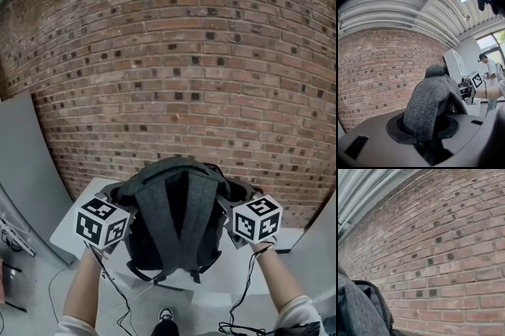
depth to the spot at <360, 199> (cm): 116
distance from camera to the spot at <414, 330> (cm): 48
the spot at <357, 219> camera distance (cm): 149
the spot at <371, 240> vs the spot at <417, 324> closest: spot at <417, 324>
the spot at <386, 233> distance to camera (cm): 95
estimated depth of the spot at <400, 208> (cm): 100
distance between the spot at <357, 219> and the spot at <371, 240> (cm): 79
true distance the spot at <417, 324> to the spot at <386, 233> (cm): 81
